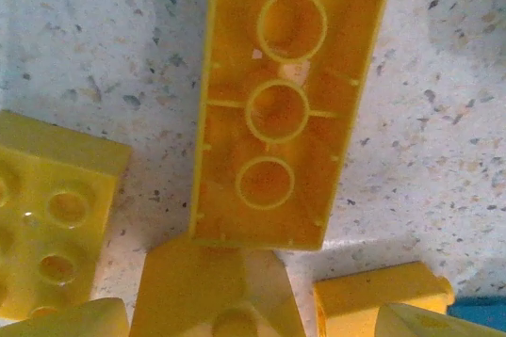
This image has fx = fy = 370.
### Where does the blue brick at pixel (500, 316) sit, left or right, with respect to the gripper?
Right

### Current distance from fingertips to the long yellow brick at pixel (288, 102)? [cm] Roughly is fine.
5 centimetres

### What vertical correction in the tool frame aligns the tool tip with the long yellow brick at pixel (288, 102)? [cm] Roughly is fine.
5 centimetres up

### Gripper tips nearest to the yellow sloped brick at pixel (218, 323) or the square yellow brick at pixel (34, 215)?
The yellow sloped brick

